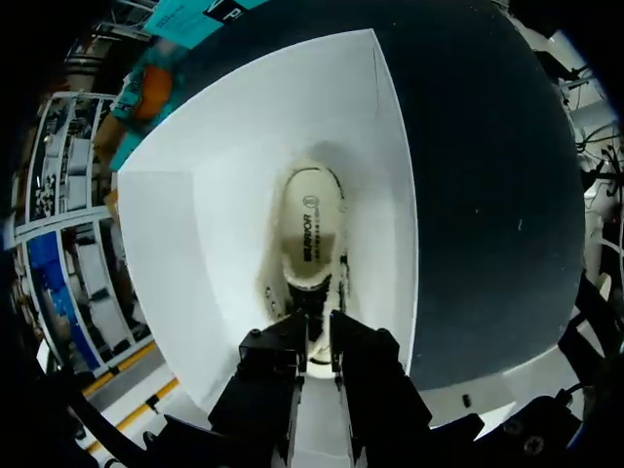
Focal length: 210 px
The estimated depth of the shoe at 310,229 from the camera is 0.22 m.
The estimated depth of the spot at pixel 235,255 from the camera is 0.28 m.
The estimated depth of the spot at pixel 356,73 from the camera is 0.11 m.
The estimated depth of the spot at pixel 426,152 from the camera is 0.19 m.
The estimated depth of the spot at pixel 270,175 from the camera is 0.24 m.
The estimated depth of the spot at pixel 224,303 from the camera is 0.31 m.
